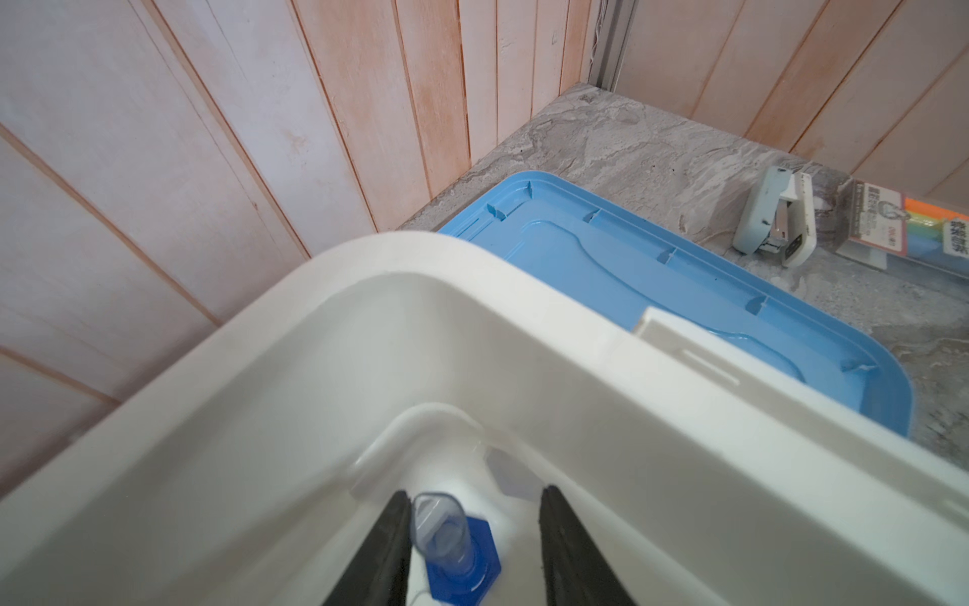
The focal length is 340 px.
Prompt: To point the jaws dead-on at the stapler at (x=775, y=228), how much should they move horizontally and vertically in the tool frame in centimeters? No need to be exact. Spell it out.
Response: right by twenty-six centimetres, up by two centimetres

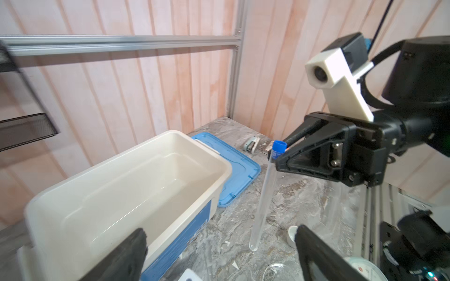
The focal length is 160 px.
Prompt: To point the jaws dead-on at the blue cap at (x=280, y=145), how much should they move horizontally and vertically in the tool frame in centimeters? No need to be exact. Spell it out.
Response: right by seven centimetres, up by zero centimetres

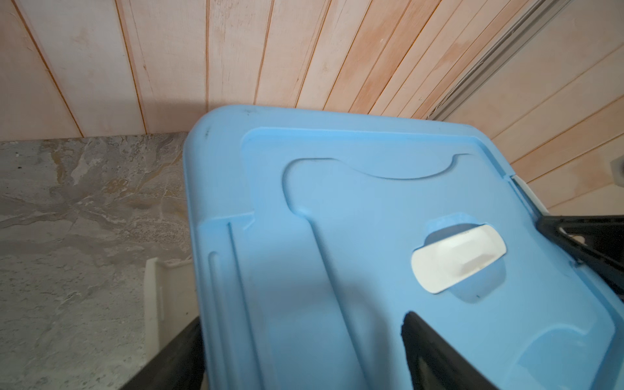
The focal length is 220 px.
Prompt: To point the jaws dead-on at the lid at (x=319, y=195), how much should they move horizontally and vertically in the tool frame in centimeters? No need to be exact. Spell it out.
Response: right by one centimetre, up by three centimetres

